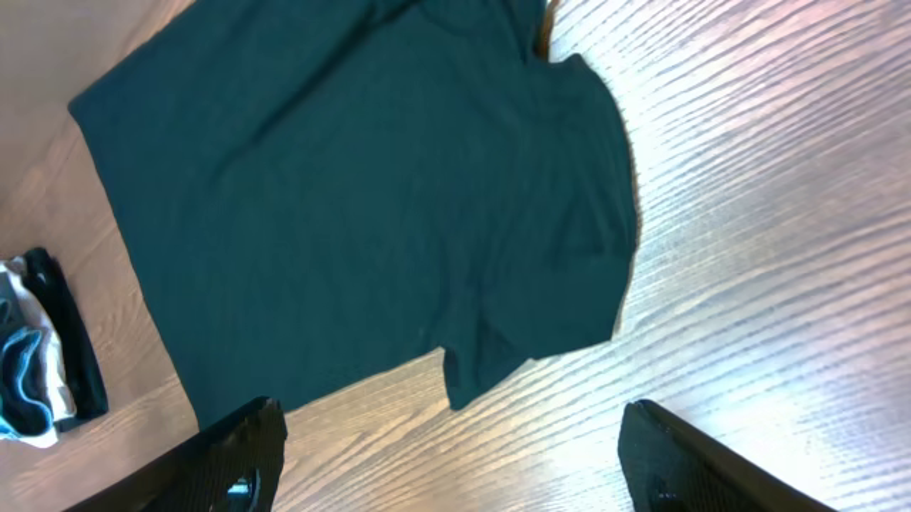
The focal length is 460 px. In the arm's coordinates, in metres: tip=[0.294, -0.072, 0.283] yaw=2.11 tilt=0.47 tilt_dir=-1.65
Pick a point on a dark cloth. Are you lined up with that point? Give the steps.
Dark cloth: pixel (365, 168)
Where the gripper would land: (596, 242)
Gap right in the image ≈ -0.214 m
Gap up in the image ≈ 0.057 m
Image right, in the arm's axes = (cos(yaw), sin(yaw)) = (cos(2.11), sin(2.11)) = (-0.513, 0.858)
Image up, in the arm's axes = (-sin(yaw), cos(yaw)) = (-0.858, -0.513)
Move = gap right * image right + gap up * image up = -0.214 * (-0.513, 0.858) + 0.057 * (-0.858, -0.513) = (0.061, -0.213) m
New position = tip + move = (0.294, -0.072) + (0.061, -0.213) = (0.355, -0.285) m
Length of the move = sqrt(0.061^2 + (-0.213)^2) = 0.222 m
Lined up (within 0.02 m)? 0.222 >= 0.02, so no
